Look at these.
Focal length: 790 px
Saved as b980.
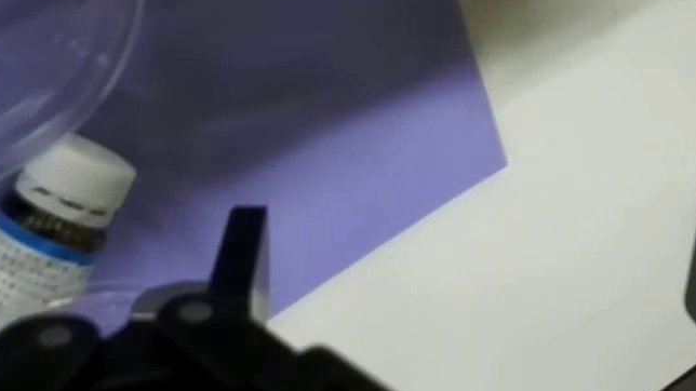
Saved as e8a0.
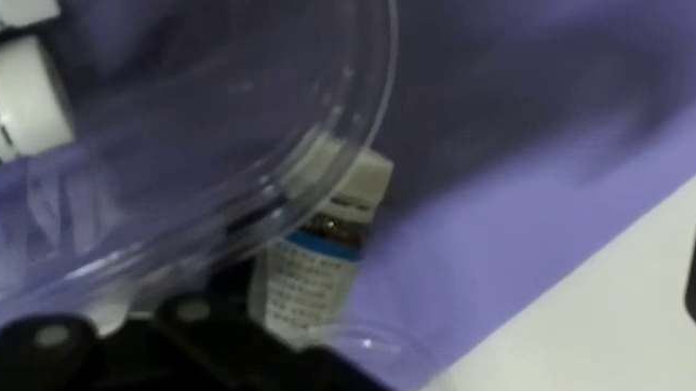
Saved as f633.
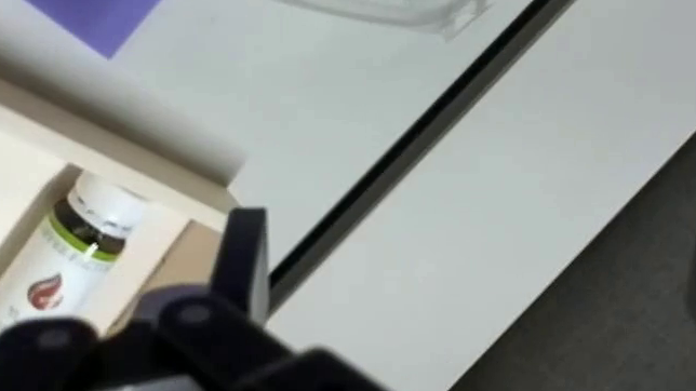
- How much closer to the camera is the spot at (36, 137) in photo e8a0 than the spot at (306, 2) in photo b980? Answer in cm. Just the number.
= 5.5
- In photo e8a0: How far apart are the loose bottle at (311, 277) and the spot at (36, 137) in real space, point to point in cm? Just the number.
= 6.1
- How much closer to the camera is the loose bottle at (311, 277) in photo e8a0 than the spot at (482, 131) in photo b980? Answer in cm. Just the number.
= 6.9
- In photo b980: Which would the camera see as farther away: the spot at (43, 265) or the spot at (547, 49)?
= spot at (547, 49)
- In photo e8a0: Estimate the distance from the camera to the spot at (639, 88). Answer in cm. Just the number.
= 20.5
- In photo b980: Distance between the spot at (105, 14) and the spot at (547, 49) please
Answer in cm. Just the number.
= 13.1
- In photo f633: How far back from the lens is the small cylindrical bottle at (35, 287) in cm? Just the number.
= 22.5
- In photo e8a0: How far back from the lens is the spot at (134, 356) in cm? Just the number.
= 11.4
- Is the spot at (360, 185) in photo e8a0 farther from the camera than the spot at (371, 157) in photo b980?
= no
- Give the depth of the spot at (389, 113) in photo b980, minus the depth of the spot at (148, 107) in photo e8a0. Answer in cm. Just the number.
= 5.1
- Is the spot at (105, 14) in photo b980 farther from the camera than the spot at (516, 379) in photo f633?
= no
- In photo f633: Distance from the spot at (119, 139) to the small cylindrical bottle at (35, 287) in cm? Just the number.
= 4.8
